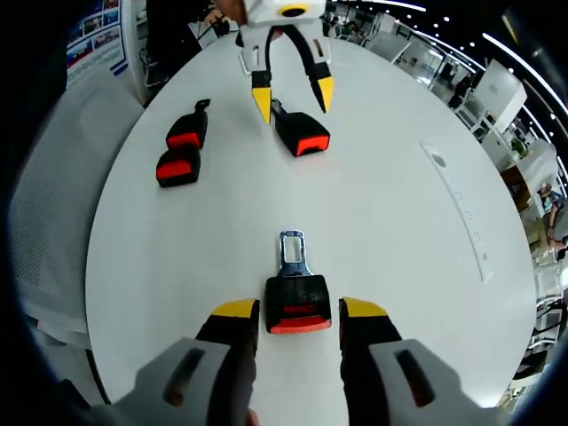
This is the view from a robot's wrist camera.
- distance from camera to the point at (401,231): 19cm
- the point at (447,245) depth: 19cm
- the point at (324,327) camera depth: 12cm
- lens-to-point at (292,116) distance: 23cm
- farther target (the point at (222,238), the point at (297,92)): the point at (297,92)
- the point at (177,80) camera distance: 34cm
